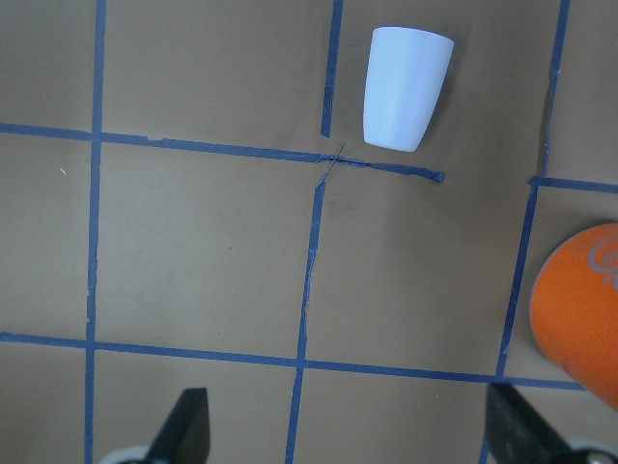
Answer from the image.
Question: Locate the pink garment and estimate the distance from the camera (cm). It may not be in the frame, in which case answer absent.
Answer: absent

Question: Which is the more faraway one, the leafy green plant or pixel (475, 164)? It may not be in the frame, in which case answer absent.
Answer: absent

Question: Looking at this photo, what's the depth of the cup (cm)? It may not be in the frame, in which case answer absent.
Answer: I'd estimate 41.5 centimeters.

